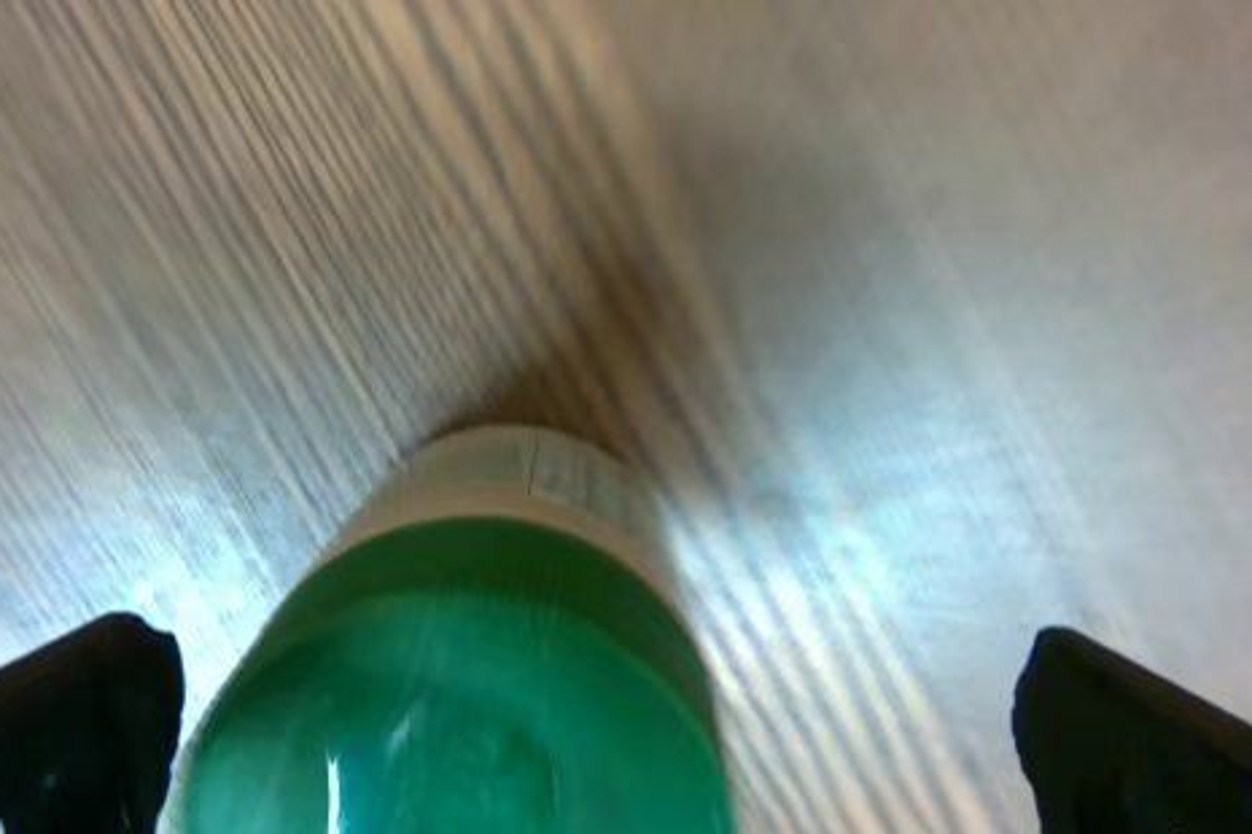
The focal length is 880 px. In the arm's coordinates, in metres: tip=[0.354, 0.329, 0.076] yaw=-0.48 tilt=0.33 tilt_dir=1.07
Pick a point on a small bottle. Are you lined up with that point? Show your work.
Small bottle: at (464, 700)
Where the gripper would land: (580, 666)
Offset right in the image ≈ -0.012 m
Offset up in the image ≈ -0.003 m
Image right, in the arm's axes = (cos(yaw), sin(yaw)) = (cos(-0.48), sin(-0.48)) = (0.887, -0.462)
Image up, in the arm's axes = (-sin(yaw), cos(yaw)) = (0.462, 0.887)
Move = offset right × image right + offset up × image up = -0.012 × (0.887, -0.462) + (-0.003) × (0.462, 0.887) = (-0.012, 0.003) m
Goal = tip + move = (0.354, 0.329) + (-0.012, 0.003) = (0.342, 0.332) m
Length of the move = √((-0.012)² + 0.003²) = 0.012 m
Lined up (within 0.02 m)? 0.012 < 0.02, so yes
